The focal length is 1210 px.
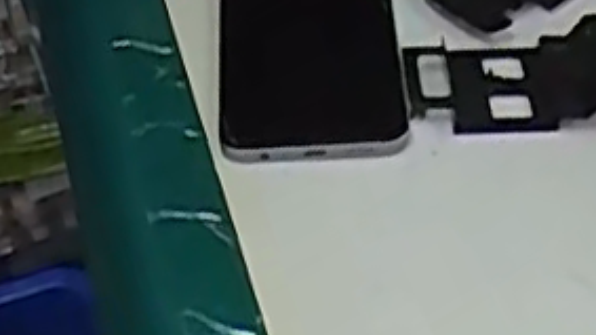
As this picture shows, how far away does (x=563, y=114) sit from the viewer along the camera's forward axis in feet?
1.548

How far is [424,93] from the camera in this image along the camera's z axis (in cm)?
47.7

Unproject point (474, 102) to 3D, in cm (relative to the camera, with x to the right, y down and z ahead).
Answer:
(7.1, -2.6, 48.4)

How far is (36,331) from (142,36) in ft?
1.692

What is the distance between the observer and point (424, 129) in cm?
47.3

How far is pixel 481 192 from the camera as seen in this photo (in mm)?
457

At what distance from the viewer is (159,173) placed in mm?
466

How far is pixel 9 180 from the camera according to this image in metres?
0.925

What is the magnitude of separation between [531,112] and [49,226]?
56.5cm

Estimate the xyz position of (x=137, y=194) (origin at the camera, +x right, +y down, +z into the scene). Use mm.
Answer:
(-62, 10, 466)

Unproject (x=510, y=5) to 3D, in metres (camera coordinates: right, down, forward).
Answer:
(0.092, -0.070, 0.519)

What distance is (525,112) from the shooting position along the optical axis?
485 mm

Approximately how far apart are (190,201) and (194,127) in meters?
0.037

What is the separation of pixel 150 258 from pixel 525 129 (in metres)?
0.156

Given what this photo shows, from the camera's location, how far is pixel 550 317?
0.424 meters

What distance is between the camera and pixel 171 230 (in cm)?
44.9

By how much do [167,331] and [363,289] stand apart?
7.0cm
